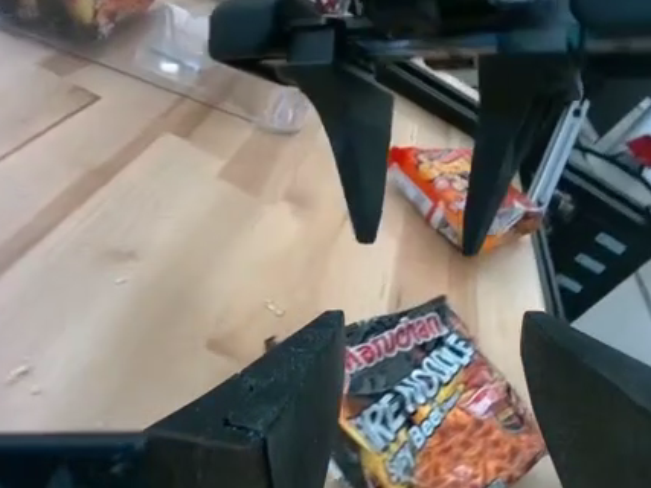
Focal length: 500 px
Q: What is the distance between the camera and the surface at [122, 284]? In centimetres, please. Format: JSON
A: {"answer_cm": 23.6}
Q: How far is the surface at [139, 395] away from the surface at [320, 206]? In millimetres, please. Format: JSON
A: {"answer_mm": 174}
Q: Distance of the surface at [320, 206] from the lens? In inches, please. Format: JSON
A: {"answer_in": 13.4}
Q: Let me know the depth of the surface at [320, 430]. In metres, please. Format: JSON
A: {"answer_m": 0.084}
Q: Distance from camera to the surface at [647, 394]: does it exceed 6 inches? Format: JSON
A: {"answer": false}
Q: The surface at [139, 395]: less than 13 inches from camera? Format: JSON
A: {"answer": true}
